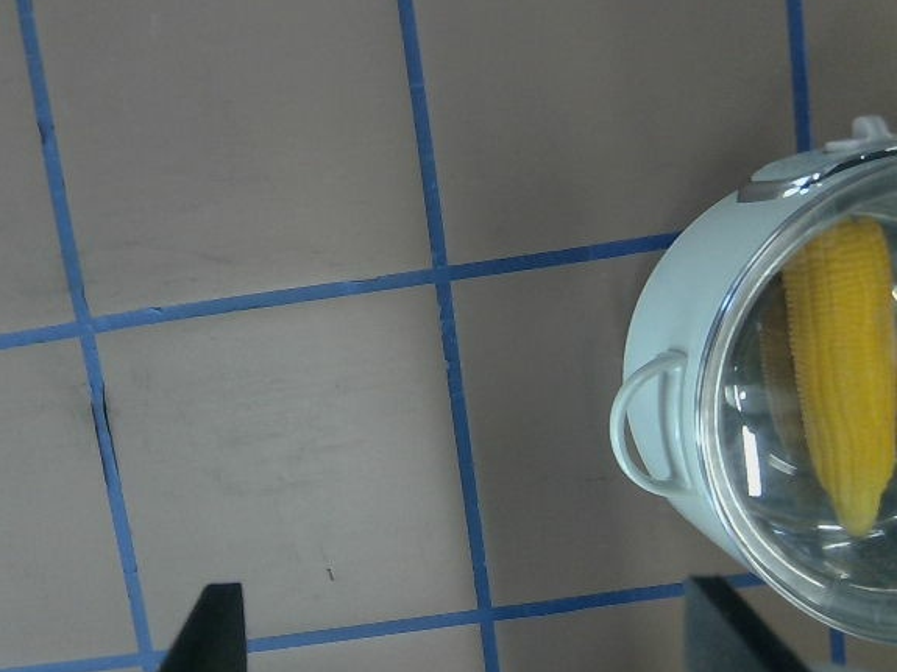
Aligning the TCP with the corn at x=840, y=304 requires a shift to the right.
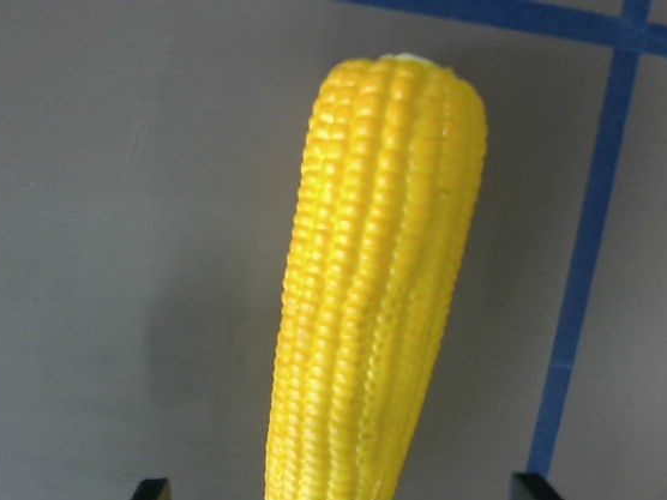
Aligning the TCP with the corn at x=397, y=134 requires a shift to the right.
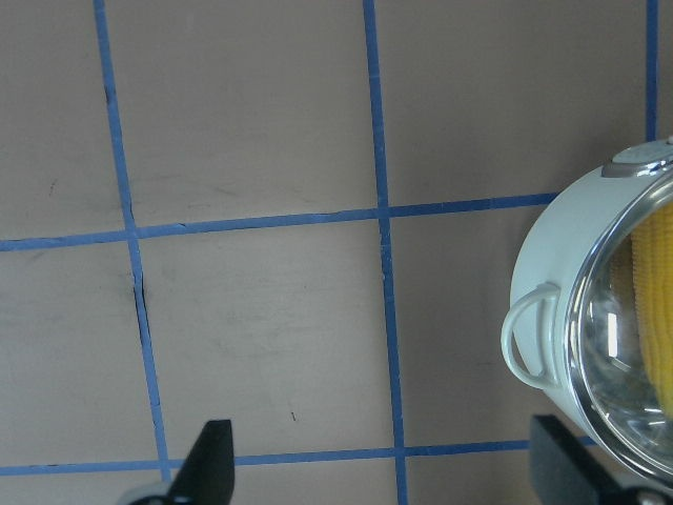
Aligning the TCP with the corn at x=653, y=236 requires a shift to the right.
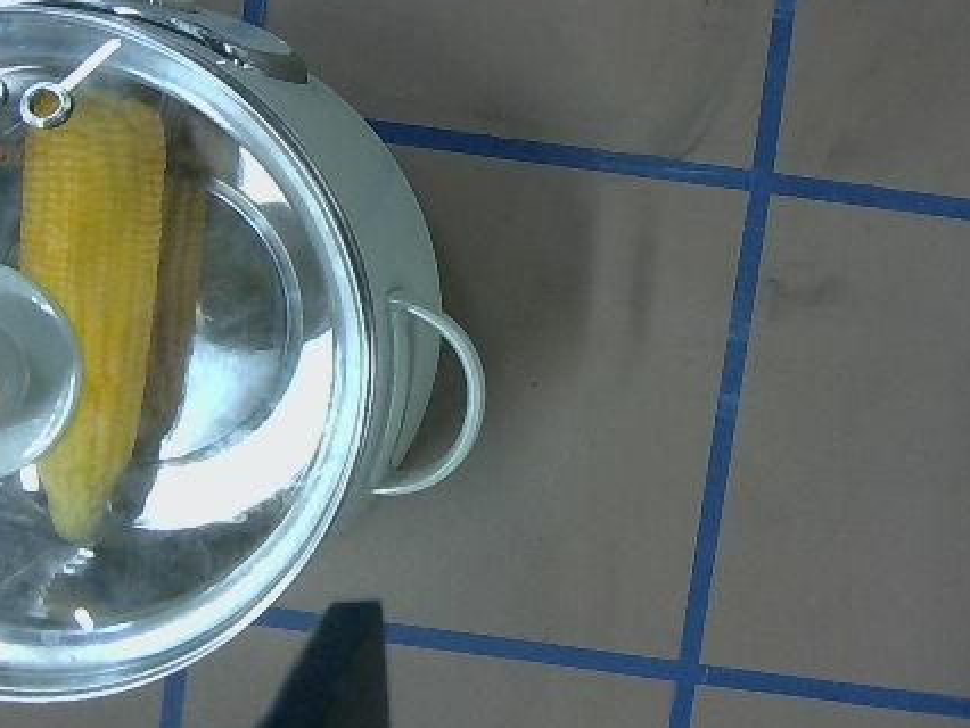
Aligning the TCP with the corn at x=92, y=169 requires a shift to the left.
